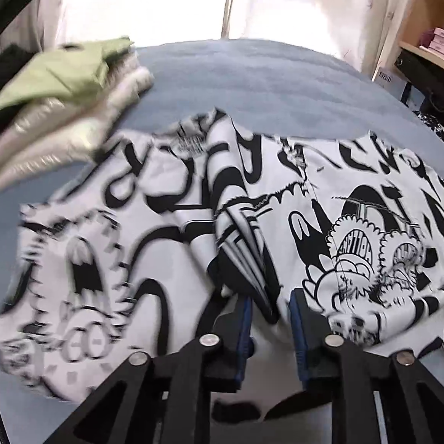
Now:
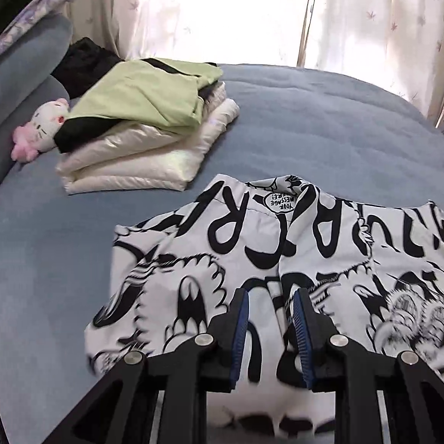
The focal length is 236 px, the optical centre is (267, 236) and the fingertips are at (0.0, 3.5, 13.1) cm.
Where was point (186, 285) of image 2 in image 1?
[73, 247]
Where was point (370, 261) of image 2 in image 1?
[306, 184]
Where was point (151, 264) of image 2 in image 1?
[45, 234]
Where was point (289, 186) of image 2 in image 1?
[196, 126]
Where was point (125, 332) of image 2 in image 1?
[24, 315]
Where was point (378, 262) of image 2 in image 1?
[316, 185]
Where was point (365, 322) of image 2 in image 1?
[301, 274]
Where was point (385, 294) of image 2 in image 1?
[328, 229]
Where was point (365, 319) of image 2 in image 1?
[301, 270]
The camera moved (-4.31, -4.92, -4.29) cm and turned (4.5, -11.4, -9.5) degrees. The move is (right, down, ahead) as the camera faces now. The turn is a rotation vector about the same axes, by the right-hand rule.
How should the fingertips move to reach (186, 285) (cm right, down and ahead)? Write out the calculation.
Same point in image 1: (73, 247)
Lens distortion: too large to triangulate
Depth by eye ~ 22.8 cm
Right of the camera ~ -8.3 cm
Down from the camera ~ 5.0 cm
Offset = (right, down, depth) - fingertips = (-8.3, 5.0, 22.8) - (0.0, 3.5, 13.1) = (-8.3, 1.5, 9.7) cm
Would closing now pinch that exact spot? no
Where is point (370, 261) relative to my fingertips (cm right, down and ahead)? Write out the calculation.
Same point in image 1: (306, 184)
Lens distortion: small
Corrected for the turn = (306, 184) rotated by (-4.5, 11.4, 9.5) degrees = (363, 212)
Disparity in y = 212 - 261 = -49 px
Pixels from centre = 212 - 236 = -24 px
Depth = (focal length * move down - pixels from centre * move ahead) / disparity = (236 * (-4.92) - (-24) * (-4.29)) / (-49) = (-1161.12 - 102.96) / (-49) = -1264.08 / (-49) = 25.8 cm
Right of the camera ~ 12.1 cm
Down from the camera ~ 2.9 cm
Offset = (right, down, depth) - fingertips = (12.1, 2.9, 25.8) - (0.0, 3.5, 13.1) = (12.1, -0.6, 12.7) cm
Would closing now pinch that exact spot? no
